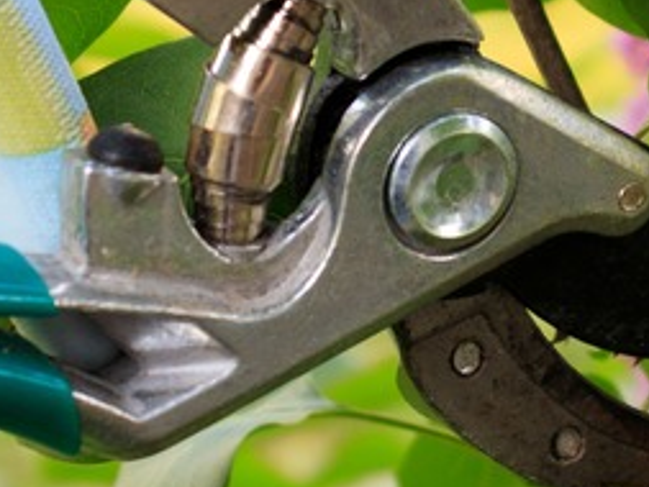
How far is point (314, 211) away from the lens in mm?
338

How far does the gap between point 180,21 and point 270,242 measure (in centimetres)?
3

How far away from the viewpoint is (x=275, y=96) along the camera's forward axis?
1.06ft

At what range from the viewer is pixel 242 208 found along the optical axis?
0.33 m

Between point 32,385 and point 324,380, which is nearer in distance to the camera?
point 32,385

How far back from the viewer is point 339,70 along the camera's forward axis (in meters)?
0.34

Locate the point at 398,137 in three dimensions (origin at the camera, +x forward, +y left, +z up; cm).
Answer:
(33, -1, 2)

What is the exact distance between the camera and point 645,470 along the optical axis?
0.39 metres

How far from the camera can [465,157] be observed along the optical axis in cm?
34

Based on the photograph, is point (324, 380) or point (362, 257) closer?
point (362, 257)

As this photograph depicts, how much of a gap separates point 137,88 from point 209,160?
0.26 ft

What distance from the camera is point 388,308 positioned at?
13.3 inches

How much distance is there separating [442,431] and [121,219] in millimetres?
169

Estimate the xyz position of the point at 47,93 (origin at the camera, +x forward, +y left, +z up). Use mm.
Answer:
(329, 38, 21)

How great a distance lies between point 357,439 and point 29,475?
0.33 metres

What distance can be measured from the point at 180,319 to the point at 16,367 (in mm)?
24

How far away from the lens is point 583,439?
376 mm

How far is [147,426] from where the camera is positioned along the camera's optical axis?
0.33 m

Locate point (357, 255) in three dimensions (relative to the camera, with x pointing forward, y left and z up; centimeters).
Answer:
(33, 0, 0)
